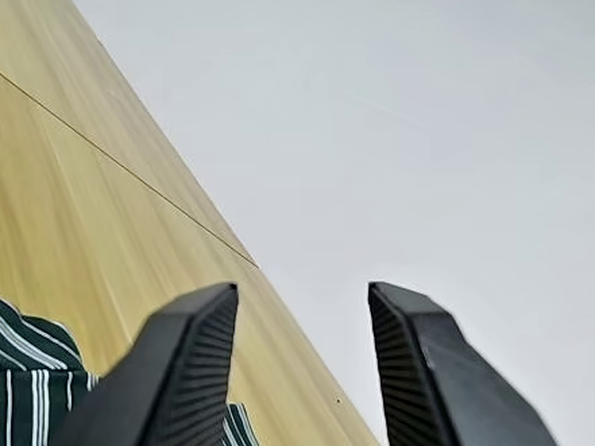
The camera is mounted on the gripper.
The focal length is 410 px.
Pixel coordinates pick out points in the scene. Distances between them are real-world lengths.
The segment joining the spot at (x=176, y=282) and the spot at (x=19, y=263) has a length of 195 mm.
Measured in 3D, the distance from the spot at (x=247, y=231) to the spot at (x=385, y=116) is 349 mm.
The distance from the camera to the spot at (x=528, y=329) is 657 mm.
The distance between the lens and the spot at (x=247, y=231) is 831 mm.
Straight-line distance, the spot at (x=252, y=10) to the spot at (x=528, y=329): 849 mm.
